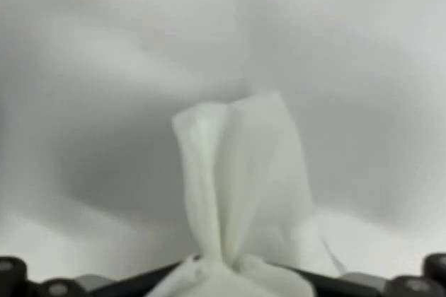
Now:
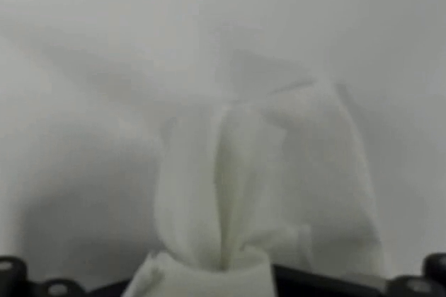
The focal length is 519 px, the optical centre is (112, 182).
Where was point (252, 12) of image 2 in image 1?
out of view
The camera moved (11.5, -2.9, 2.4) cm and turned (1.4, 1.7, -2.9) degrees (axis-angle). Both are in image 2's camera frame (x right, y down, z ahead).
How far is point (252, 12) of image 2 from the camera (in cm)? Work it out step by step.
Same point in image 1: out of view, so can't triangulate
Depth ≈ 14.8 cm
